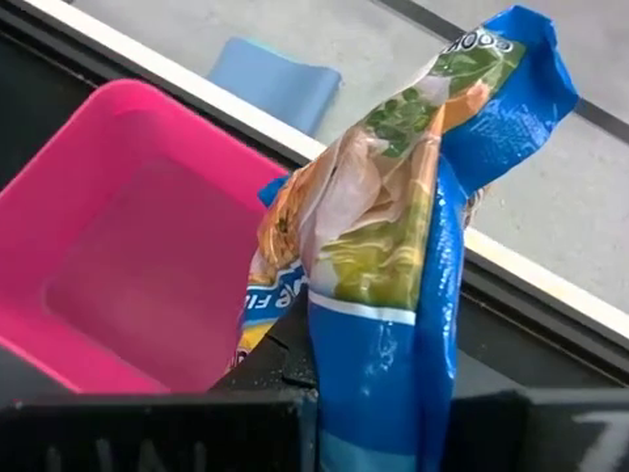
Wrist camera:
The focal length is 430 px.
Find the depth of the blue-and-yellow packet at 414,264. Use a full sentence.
From the lens, the blue-and-yellow packet at 414,264 is about 68 mm away.
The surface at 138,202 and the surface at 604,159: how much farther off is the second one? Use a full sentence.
Behind the surface at 138,202, at a greater camera distance, sits the surface at 604,159, by 1110 mm.
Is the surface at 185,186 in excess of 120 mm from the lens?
Yes
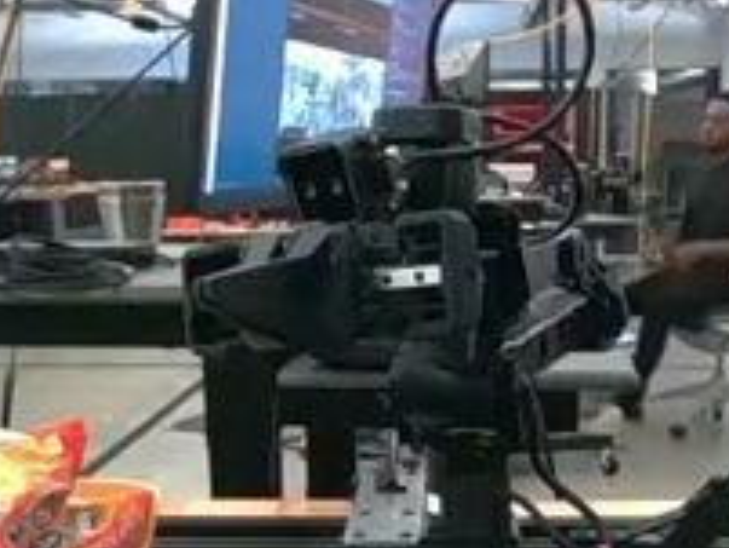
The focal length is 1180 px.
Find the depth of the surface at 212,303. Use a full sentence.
From the lens, the surface at 212,303 is about 559 mm away.
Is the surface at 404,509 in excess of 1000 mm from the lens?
No
